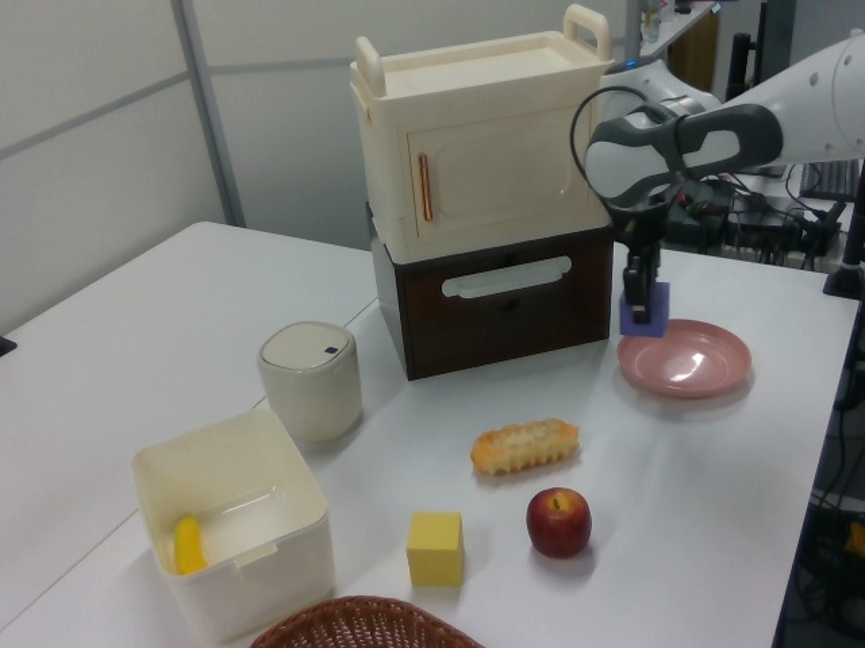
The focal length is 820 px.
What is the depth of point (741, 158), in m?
0.795
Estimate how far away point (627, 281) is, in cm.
110.3
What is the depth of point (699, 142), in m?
0.822
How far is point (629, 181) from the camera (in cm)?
91.4
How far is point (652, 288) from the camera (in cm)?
120.1
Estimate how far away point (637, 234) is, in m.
1.093
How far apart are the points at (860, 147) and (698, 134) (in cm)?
14.9
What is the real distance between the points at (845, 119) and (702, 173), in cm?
15.0
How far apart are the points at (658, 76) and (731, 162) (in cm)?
22.1
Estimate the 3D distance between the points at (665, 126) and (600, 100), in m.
0.186
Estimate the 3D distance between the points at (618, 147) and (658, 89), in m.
0.121
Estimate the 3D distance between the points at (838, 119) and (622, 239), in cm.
40.5
